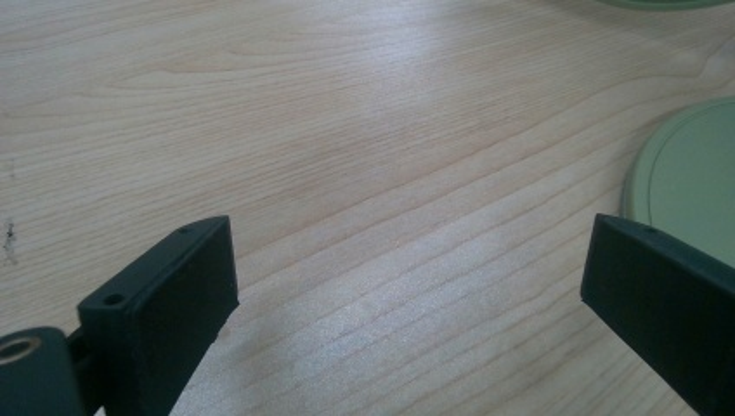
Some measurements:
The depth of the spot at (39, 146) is 144 millimeters.
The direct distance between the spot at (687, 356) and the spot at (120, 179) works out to 169 millimeters.
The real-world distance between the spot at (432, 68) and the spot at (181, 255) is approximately 144 millimeters.
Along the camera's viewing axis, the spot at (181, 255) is 70 millimeters out.
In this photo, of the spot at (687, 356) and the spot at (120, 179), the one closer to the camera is the spot at (687, 356).
